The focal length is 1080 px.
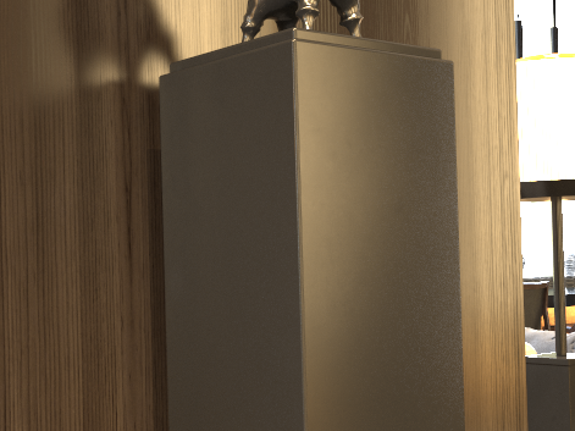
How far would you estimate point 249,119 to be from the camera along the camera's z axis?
1.13 m

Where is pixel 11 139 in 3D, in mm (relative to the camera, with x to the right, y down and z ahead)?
(-305, -84, 1186)

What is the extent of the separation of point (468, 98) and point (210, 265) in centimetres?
68

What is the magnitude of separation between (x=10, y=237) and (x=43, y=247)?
0.04 meters

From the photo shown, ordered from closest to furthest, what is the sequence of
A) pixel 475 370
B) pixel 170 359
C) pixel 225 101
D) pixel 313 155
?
pixel 313 155 < pixel 225 101 < pixel 170 359 < pixel 475 370

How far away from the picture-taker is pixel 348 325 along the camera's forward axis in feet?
3.62

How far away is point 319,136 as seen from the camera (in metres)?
1.09

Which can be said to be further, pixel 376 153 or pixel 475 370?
pixel 475 370

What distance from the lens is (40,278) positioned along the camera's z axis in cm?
120

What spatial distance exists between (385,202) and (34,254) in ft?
1.29

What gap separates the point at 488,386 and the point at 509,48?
54 cm

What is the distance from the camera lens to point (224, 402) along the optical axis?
1.16 metres

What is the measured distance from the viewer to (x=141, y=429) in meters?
1.27

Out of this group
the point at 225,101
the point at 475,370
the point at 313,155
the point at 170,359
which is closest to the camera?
the point at 313,155

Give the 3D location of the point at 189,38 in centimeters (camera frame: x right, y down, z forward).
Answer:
(-12, -22, 135)

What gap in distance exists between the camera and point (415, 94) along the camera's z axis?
46.7 inches

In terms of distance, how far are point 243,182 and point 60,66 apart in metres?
0.27

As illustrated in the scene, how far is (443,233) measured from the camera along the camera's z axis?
121cm

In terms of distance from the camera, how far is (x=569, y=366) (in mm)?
1968

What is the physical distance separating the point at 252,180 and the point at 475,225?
659 millimetres

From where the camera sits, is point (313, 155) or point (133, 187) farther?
point (133, 187)

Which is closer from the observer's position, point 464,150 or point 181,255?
point 181,255

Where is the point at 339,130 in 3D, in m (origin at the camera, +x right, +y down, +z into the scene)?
(0.05, -0.09, 1.11)
